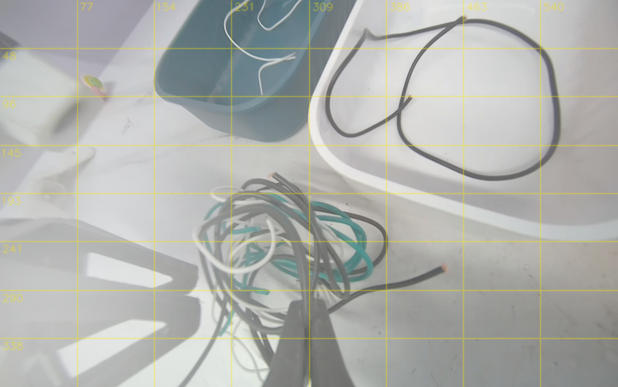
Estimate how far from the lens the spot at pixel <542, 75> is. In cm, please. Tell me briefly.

About 16.5 centimetres.

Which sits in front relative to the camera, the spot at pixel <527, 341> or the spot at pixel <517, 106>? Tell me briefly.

The spot at pixel <527, 341> is nearer the lens.

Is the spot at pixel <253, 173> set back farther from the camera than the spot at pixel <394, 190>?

yes

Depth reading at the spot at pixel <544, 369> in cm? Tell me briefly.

11.6 centimetres from the camera.

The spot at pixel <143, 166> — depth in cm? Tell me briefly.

Maybe 27.6 centimetres.

